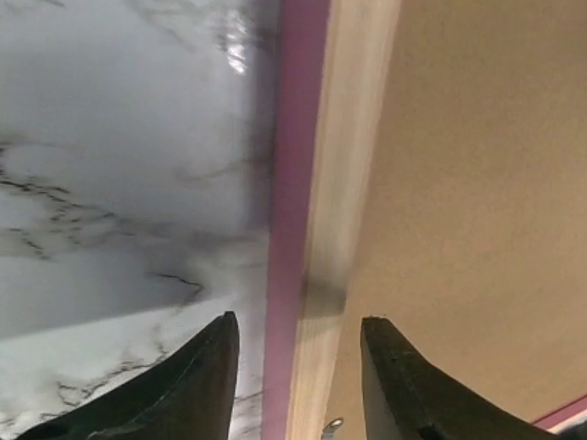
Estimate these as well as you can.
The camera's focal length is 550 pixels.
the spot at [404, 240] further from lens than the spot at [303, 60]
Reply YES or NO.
YES
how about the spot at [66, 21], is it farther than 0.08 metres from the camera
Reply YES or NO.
YES
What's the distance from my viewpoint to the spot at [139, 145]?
0.121 metres
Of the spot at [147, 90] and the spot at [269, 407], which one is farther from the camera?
The spot at [269, 407]
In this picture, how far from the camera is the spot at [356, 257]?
0.157 metres
